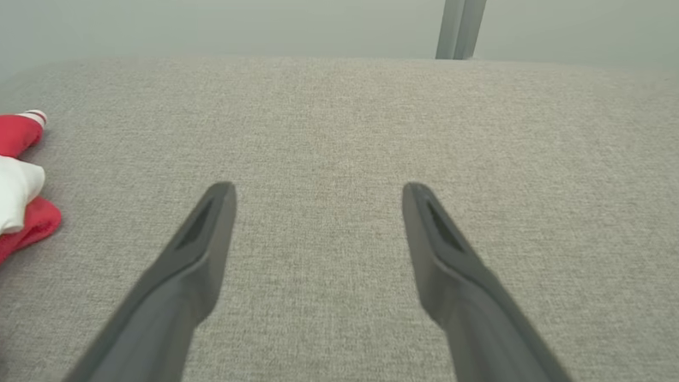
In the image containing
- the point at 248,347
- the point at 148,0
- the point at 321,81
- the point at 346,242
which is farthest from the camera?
the point at 148,0

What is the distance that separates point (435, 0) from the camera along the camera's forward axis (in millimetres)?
672

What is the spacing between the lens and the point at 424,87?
364mm

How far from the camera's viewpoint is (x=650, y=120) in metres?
0.330

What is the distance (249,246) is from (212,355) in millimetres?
58

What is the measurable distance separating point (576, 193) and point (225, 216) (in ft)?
0.758

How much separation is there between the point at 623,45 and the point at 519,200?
2.206 ft

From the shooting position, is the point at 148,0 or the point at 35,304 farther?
the point at 148,0

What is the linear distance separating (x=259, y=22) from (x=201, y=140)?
47.5cm

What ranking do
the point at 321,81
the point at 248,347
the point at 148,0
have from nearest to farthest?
the point at 248,347 → the point at 321,81 → the point at 148,0

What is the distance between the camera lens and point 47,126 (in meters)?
0.300

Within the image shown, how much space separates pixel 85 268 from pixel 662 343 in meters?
0.268

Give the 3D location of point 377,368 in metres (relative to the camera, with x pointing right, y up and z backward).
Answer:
(0.015, -0.072, -0.175)

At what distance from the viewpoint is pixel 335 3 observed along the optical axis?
66.9 cm

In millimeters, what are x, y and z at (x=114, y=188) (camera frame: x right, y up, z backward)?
(-137, 2, -245)

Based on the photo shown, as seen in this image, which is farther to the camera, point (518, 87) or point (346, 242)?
point (518, 87)

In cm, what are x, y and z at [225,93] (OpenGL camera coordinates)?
(-9.5, 8.2, -34.1)

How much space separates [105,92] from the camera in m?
0.344

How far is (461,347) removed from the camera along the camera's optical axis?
0.075 metres

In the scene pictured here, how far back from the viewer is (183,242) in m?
0.084

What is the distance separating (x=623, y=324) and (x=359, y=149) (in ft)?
0.547

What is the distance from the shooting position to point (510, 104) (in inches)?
13.34
